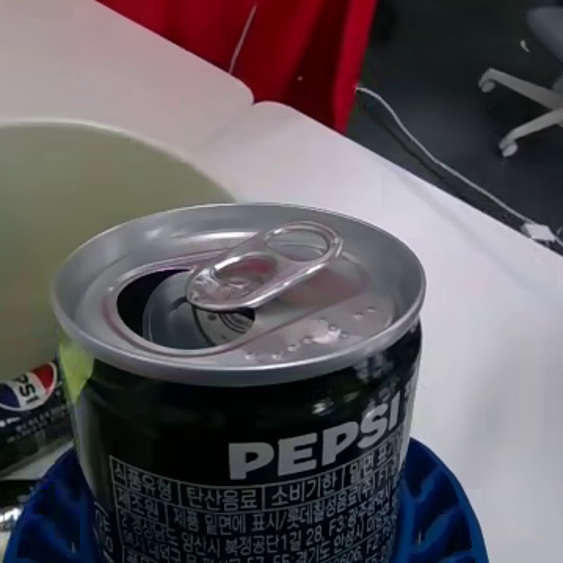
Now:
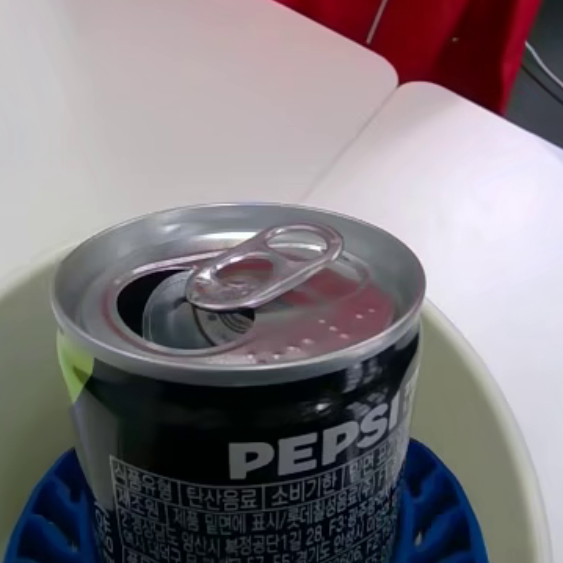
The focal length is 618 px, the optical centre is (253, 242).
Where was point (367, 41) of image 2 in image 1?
[230, 69]
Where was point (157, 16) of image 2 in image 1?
[41, 34]
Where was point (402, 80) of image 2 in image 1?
[256, 99]
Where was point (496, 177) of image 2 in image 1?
[327, 180]
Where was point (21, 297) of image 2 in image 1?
out of view
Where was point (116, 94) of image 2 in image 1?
out of view
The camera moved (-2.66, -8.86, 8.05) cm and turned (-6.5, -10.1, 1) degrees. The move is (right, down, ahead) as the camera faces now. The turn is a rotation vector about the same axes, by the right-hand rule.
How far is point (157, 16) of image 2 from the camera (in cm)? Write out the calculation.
In image 1: (41, 34)
Lens distortion: small
With the camera's turn undone = (41, 34) rotated by (6.5, 10.1, -1) degrees = (146, -33)
Parallax in y = -33 − 16 = -49 px
Pixels from centre = -33 − 242 = -275 px
Depth = (focal length × move down − pixels from centre × move ahead) / parallax = (618 × (-8.86) − (-275) × 8.05) / (-49) = (-5475.48 − (-2213.75)) / (-49) = -3261.73 / (-49) = 66.6 cm
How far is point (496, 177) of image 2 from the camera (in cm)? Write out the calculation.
In image 1: (327, 180)
Lens distortion: small
With the camera's turn undone = (327, 180) rotated by (6.5, 10.1, -1) degrees = (442, 102)
Parallax in y = 102 − 177 = -75 px
Pixels from centre = 102 − 242 = -140 px
Depth = (focal length × move down − pixels from centre × move ahead) / parallax = (618 × (-8.86) − (-140) × 8.05) / (-75) = (-5475.48 − (-1127)) / (-75) = -4348.48 / (-75) = 58.0 cm
